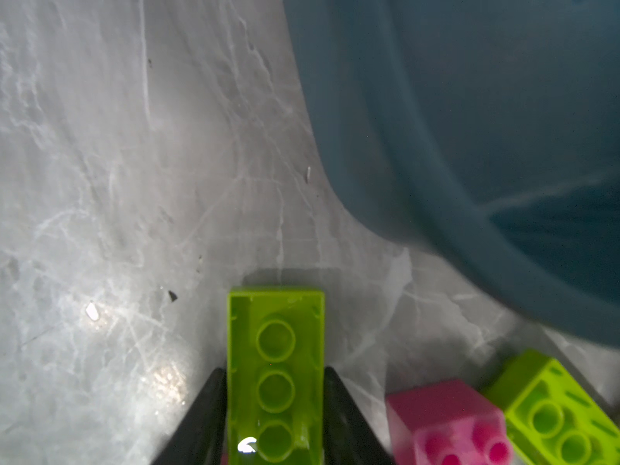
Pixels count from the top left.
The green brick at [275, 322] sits 8.5cm from the camera.
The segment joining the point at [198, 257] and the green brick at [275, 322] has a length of 3.6cm.
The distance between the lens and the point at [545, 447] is 10.9cm.
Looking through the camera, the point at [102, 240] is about 8.4cm away.
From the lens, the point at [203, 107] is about 9.0cm away.
